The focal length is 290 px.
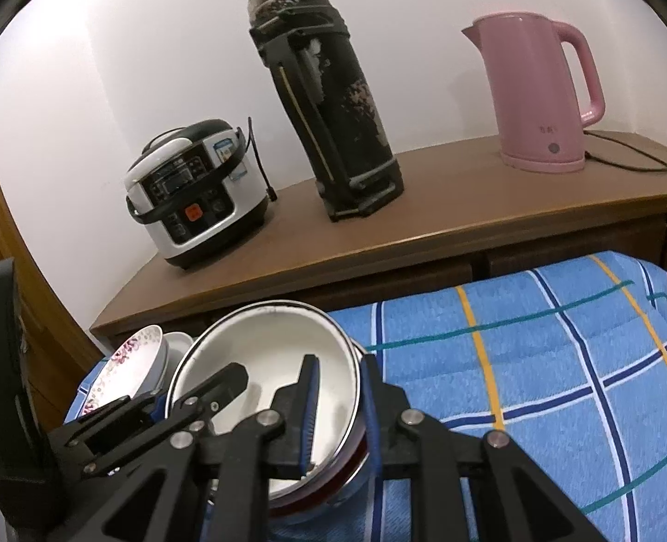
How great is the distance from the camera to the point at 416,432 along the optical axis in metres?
0.067

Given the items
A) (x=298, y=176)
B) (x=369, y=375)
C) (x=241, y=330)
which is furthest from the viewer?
(x=298, y=176)

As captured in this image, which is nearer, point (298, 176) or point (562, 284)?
point (562, 284)

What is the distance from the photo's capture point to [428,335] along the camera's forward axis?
21.2cm

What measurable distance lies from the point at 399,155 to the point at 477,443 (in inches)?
22.91

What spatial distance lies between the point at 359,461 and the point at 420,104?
625mm

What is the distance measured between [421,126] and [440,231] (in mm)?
411

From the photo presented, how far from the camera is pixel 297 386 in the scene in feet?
0.315

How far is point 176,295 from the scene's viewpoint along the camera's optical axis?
0.354 m

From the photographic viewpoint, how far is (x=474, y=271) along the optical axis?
0.264 metres

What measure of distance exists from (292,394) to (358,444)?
0.039 m

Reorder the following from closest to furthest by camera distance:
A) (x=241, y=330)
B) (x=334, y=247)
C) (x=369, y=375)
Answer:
(x=369, y=375)
(x=241, y=330)
(x=334, y=247)

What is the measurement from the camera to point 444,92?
48.3 cm

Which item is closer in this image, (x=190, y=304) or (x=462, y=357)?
(x=462, y=357)

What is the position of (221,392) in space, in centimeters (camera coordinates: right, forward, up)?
(-6.0, 13.2, -6.3)

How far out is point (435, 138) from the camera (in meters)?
0.546

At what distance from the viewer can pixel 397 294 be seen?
0.938 ft

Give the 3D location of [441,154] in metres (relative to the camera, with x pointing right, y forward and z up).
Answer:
(0.201, 0.471, 0.221)

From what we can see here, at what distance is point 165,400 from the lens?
0.409ft

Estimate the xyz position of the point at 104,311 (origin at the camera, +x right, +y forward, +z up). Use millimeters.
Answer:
(-519, 479, -79)

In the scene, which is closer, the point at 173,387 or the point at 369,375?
the point at 369,375

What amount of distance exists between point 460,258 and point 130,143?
864mm

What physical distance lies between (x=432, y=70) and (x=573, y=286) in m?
0.516
